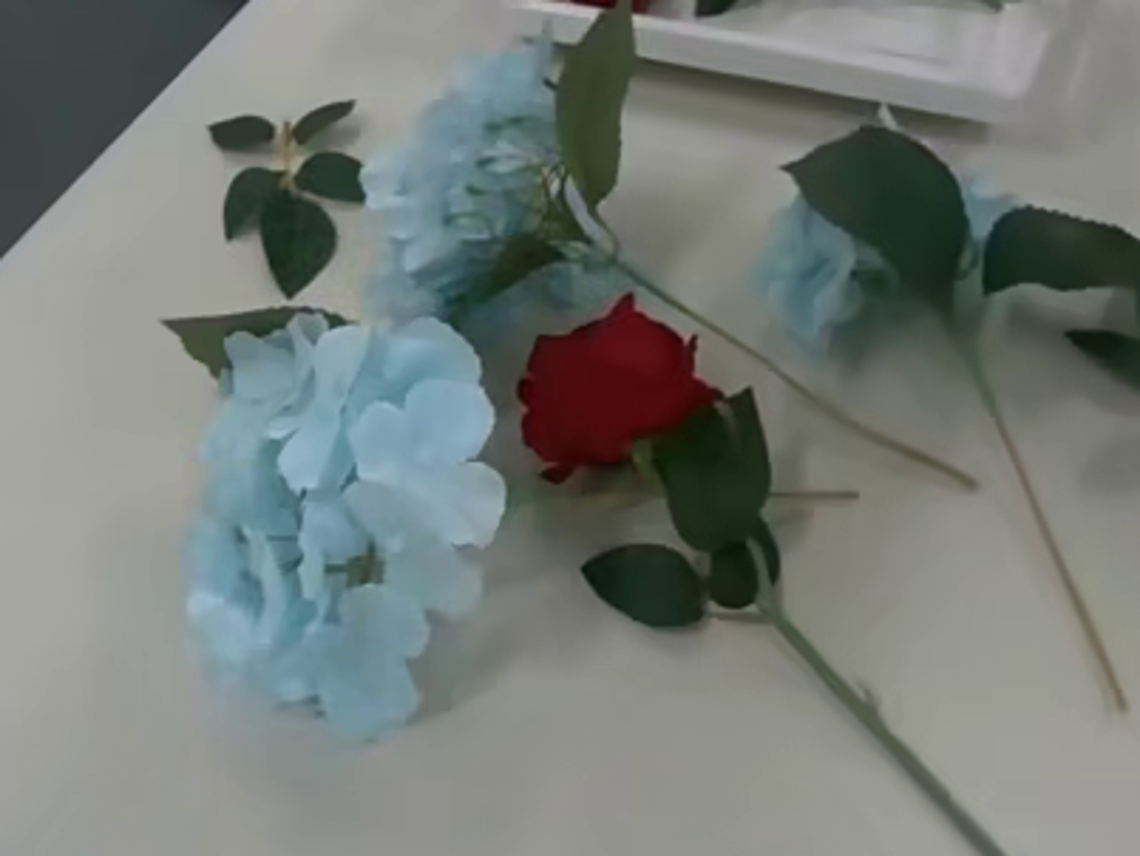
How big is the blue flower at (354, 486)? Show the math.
Actual size ≈ 14.9 cm
Opposite edges: (321, 717), (377, 329)
Size in pixels = √((377 - 321)² + (717 - 329)²) = 392 px
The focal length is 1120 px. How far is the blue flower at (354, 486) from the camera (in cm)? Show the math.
Depth = focal length × actual size / size in pixels = 1120 × 14.9 / 392 = 42.6 cm
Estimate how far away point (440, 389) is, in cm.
40.1
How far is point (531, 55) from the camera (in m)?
0.512
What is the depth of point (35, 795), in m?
0.420
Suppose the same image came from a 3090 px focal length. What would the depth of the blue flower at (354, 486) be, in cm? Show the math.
Depth = focal length × actual size / size in pixels = 3090 × 14.9 / 392 = 117.5 cm
